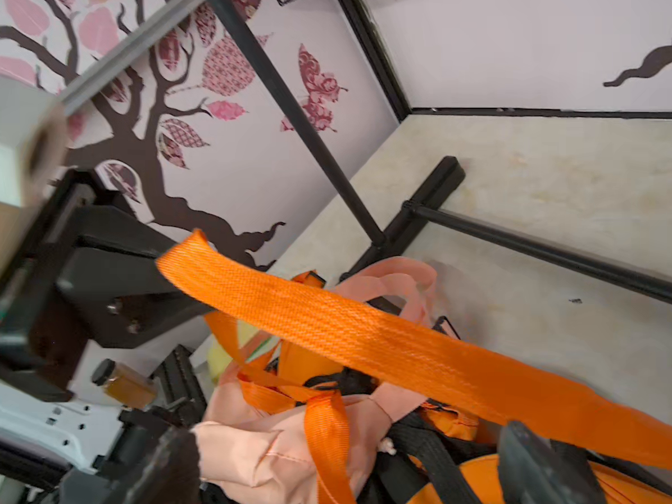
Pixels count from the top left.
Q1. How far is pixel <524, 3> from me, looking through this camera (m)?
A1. 0.562 m

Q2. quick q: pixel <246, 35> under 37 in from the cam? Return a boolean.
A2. True

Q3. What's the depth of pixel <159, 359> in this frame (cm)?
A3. 80.7 cm

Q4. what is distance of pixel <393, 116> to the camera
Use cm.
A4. 94.3 cm

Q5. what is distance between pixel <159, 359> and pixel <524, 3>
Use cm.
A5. 90.4 cm

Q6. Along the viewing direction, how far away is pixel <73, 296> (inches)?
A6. 7.1 in

